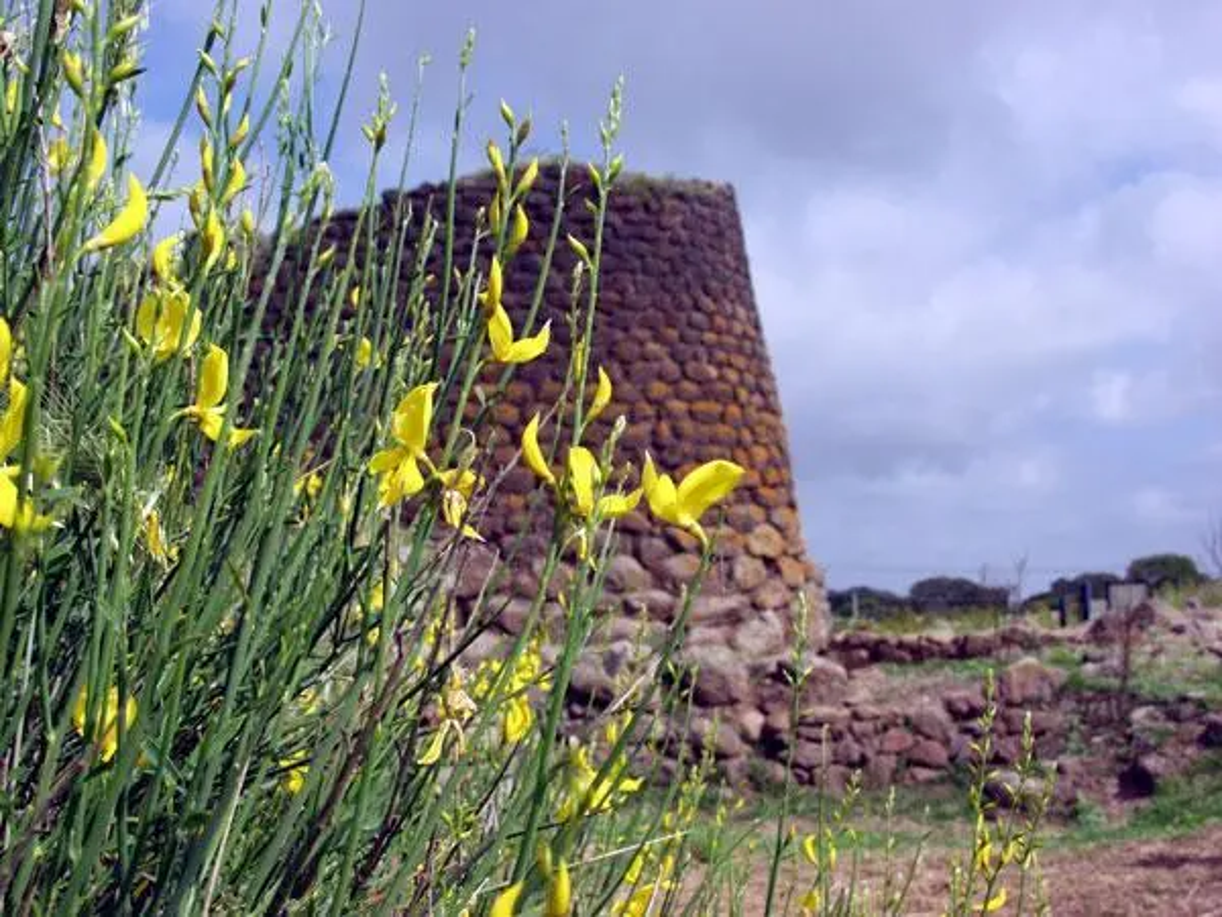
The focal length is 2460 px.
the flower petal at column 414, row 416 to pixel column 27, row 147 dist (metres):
0.113
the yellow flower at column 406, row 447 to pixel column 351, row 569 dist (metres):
0.042
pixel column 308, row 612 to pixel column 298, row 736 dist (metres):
0.036
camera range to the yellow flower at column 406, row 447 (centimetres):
57.6
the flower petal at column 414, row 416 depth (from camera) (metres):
0.573
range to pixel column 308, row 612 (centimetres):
59.6
